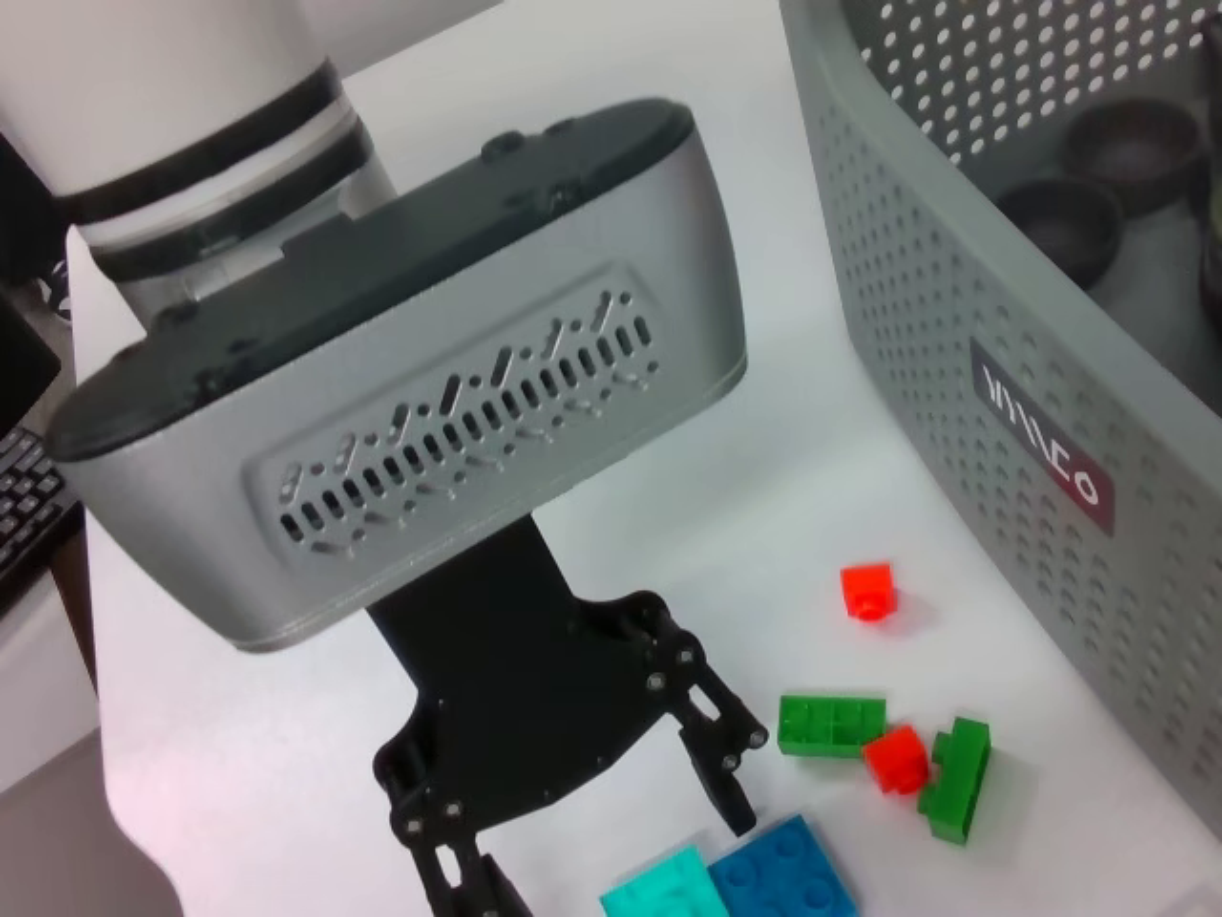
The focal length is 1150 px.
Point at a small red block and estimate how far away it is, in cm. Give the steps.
Position in the image: (898, 763)
Edges: (885, 736), (915, 792)
Size in pixels = sqrt((915 - 885)**2 + (792 - 736)**2) = 64 px
Real size ~ 1.7 cm
Distance = focal length * real size / size in pixels = 1150 * 1.7 / 64 = 30.5 cm
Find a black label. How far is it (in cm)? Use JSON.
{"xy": [1079, 476], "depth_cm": 26.1}
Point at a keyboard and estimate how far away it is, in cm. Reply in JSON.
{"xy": [41, 511], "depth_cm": 78.2}
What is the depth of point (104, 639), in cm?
45.7
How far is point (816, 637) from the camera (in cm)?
37.1
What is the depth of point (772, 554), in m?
0.394
